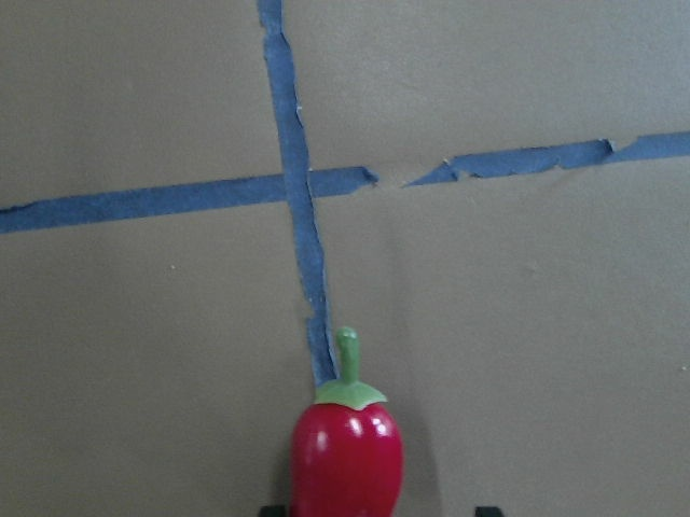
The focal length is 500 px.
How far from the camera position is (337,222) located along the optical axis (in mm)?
179

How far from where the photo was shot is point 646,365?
18.7 cm

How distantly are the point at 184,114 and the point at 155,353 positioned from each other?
84mm

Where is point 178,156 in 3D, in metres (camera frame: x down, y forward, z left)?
(-0.037, 0.175, 0.058)

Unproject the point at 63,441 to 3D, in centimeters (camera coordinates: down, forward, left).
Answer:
(5.6, 15.6, 8.8)

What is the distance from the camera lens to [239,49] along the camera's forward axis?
18.5cm

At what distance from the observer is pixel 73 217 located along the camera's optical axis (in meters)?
0.167

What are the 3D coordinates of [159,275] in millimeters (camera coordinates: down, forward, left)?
(5, 167, 62)

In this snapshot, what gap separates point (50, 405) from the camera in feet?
0.514

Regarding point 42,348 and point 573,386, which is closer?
point 42,348

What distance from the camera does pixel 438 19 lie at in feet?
0.651

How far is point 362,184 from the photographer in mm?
183

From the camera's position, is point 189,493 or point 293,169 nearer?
point 189,493

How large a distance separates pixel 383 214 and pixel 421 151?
29 mm

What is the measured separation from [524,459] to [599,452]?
1.14 inches

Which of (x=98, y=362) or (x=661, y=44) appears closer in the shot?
(x=98, y=362)

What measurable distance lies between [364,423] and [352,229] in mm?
68

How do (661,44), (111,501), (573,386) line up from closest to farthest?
1. (111,501)
2. (573,386)
3. (661,44)

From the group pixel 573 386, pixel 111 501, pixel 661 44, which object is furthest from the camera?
pixel 661 44

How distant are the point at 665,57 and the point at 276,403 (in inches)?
8.34

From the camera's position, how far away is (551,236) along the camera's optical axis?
0.190 m

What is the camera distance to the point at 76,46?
0.176 m

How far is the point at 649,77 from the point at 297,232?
0.162 meters
